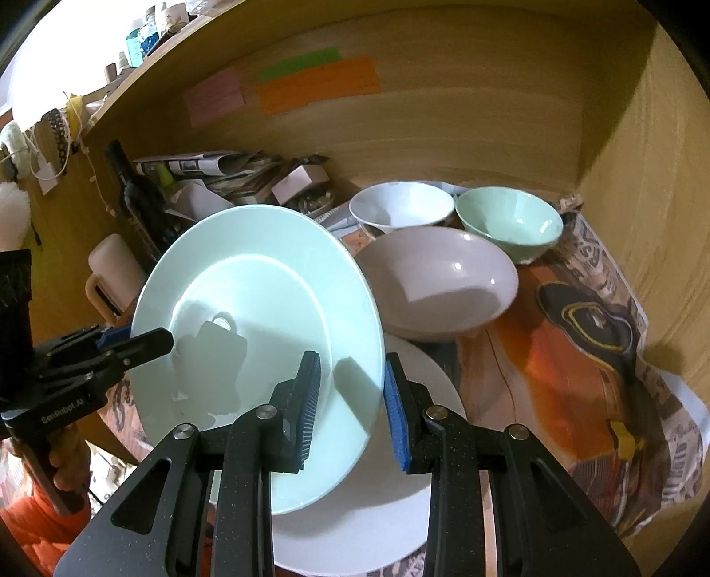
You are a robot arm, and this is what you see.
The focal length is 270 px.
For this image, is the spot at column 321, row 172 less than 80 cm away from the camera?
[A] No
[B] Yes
B
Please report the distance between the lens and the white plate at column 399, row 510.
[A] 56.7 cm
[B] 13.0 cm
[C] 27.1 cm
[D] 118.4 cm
B
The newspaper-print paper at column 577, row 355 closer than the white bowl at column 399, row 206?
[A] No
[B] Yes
B
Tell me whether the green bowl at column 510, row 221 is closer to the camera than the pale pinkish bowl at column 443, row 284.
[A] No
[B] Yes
A
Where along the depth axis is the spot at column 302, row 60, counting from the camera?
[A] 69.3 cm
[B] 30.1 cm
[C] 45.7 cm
B
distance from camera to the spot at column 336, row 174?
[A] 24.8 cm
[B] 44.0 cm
B
